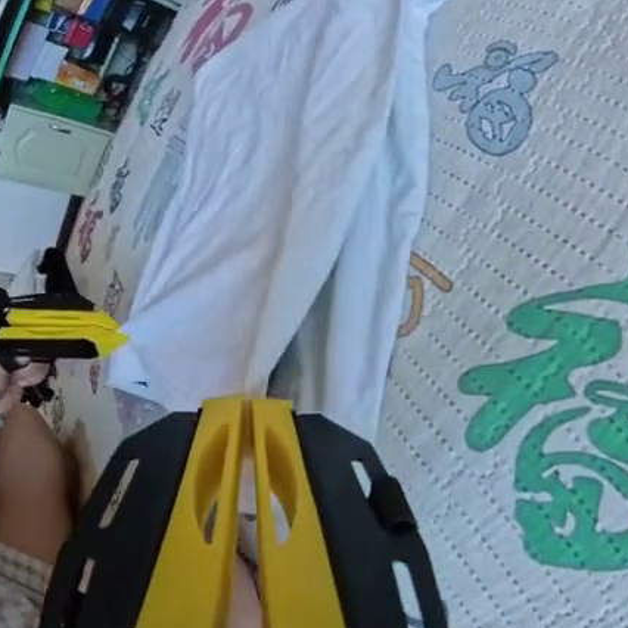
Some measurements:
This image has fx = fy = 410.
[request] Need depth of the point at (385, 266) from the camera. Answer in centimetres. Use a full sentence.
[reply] The point at (385, 266) lies at roughly 22.9cm from the camera.
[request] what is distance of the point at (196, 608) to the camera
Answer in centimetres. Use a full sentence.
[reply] The range from the camera to the point at (196, 608) is 5.3cm.
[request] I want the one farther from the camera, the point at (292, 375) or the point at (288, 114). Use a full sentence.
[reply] Of the point at (292, 375) and the point at (288, 114), the one farther from the camera is the point at (288, 114).
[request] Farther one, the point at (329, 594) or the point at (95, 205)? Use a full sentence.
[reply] Out of the point at (329, 594) and the point at (95, 205), the one further from the camera is the point at (95, 205).
